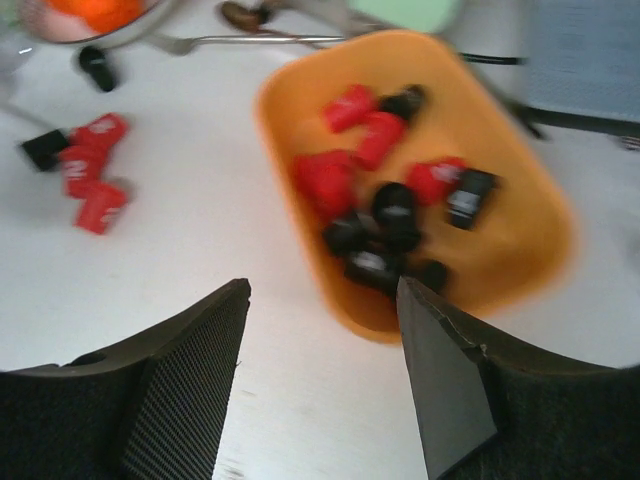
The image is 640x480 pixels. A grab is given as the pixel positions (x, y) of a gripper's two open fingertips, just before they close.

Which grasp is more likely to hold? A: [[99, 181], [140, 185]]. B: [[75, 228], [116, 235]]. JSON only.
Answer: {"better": "B", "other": "slips"}

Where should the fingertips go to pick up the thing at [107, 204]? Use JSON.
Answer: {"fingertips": [[76, 228], [139, 196]]}

